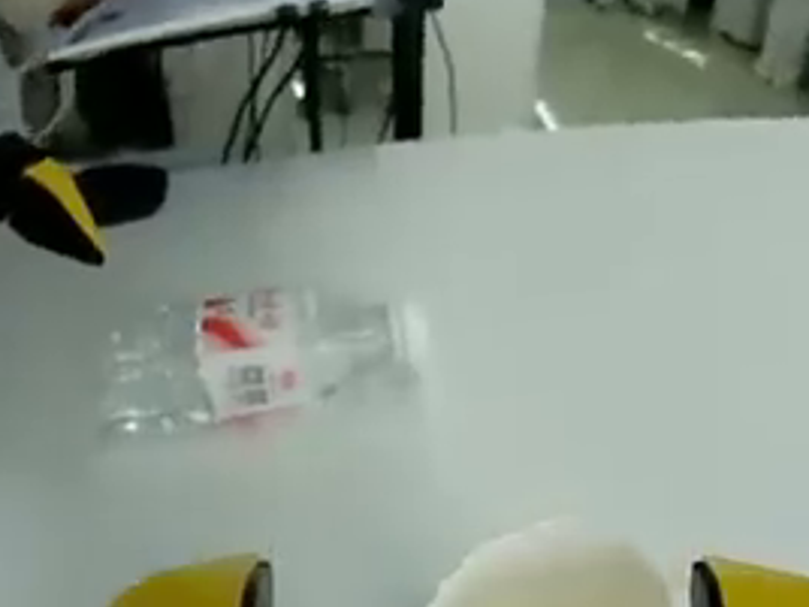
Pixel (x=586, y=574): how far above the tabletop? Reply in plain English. Measured up from the tabletop, pixel (x=586, y=574) is at 6.8 centimeters.
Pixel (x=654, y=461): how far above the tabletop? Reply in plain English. Relative to the tabletop, the height of pixel (x=654, y=461) is 0.0 centimeters.
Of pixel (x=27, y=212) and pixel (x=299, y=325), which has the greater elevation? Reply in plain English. The one that's higher is pixel (x=27, y=212).
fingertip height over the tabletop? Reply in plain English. The tool tip's height over the tabletop is 13.1 centimeters.
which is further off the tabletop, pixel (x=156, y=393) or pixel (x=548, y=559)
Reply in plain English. Of pixel (x=156, y=393) and pixel (x=548, y=559), pixel (x=548, y=559) is higher.
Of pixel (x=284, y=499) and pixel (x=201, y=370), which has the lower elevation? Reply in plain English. The one that's lower is pixel (x=284, y=499).
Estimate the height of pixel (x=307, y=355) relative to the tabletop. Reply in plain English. Measured up from the tabletop, pixel (x=307, y=355) is at 4.1 centimeters.
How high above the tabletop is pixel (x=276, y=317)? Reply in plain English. Pixel (x=276, y=317) is 5.4 centimeters above the tabletop.
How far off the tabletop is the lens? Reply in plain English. The lens's height over the tabletop is 25.2 centimeters.
